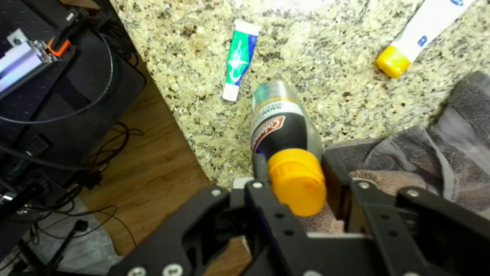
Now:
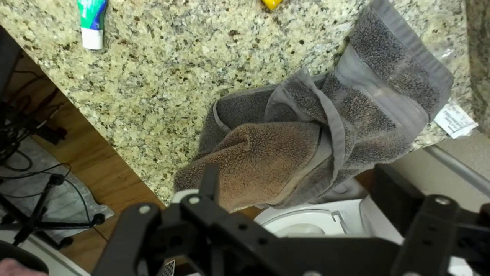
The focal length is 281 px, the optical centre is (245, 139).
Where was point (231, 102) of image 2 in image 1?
[335, 151]
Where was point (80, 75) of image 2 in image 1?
[206, 121]
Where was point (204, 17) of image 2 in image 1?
[325, 81]
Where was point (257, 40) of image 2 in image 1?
[365, 101]
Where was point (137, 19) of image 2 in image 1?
[268, 79]
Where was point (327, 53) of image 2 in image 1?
[423, 114]
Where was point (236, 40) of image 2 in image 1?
[347, 100]
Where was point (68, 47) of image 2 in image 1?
[203, 98]
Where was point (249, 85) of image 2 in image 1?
[351, 137]
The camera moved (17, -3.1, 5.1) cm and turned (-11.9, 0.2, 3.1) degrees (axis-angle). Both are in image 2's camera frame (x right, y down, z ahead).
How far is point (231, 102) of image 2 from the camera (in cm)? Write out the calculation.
In image 1: (335, 151)
Lens distortion: small
With the camera's turn undone = (335, 151) rotated by (11.9, -0.2, -3.1) degrees = (334, 87)
Parallax in x = 334 - 231 = 103 px
Pixels from centre = 334 - 245 = 89 px
Depth = (focal length * move right - pixels from centre * move ahead) / parallax = (281 * 17 - 89 * 5.1) / 103 = (4777 - 453.9) / 103 = 4323.1 / 103 = 42.0 cm
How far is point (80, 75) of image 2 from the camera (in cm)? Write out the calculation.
In image 1: (206, 121)
Lens distortion: small
With the camera's turn undone = (206, 121) rotated by (11.9, -0.2, -3.1) degrees = (201, 63)
Parallax in x = 201 - 80 = 121 px
Pixels from centre = 201 - 245 = -44 px
Depth = (focal length * move right - pixels from centre * move ahead) / parallax = (281 * 17 - (-44) * 5.1) / 121 = (4777 - (-224.4)) / 121 = 5001.4 / 121 = 41.3 cm
